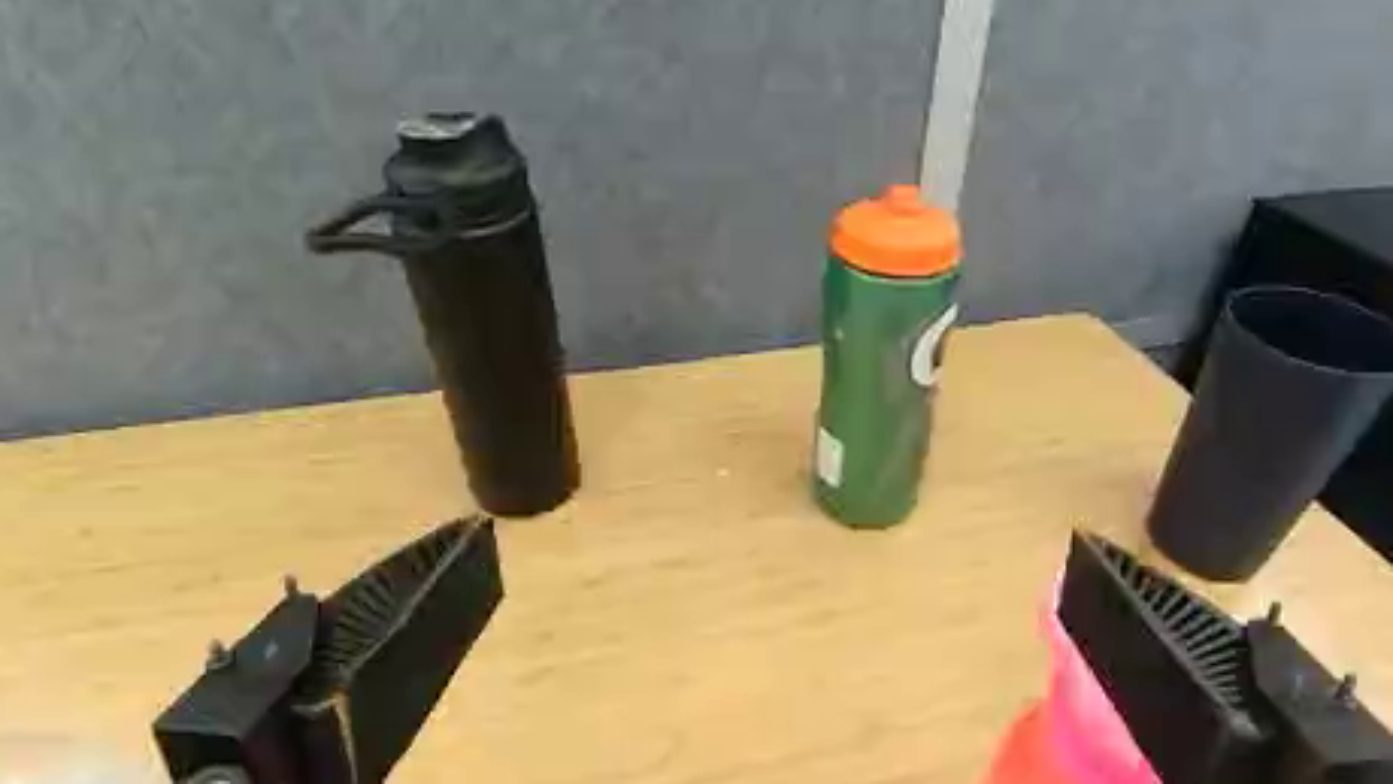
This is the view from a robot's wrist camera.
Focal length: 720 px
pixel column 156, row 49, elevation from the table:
26 cm
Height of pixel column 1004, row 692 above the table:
0 cm
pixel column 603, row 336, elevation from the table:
2 cm
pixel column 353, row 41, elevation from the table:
26 cm
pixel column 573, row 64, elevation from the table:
24 cm
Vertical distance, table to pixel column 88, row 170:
19 cm
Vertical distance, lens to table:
36 cm
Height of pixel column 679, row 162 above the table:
17 cm
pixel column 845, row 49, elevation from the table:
25 cm
